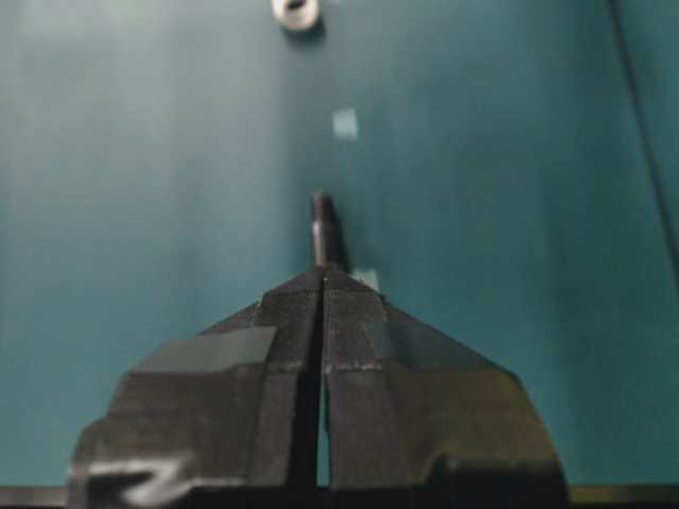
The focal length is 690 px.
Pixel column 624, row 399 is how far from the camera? 29.9 cm
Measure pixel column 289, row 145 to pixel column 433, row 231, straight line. 8.2 cm
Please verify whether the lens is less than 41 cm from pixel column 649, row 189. yes
